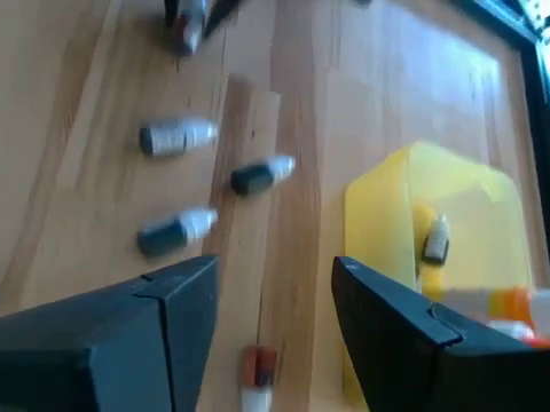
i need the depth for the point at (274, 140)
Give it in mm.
It's 273mm away.
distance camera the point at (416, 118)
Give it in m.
Looks like 0.371m.
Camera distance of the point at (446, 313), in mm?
73mm or so.
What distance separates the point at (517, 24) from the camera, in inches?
It's about 19.7in away.
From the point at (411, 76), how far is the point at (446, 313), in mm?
approx 360mm
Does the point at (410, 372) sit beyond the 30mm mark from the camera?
Yes
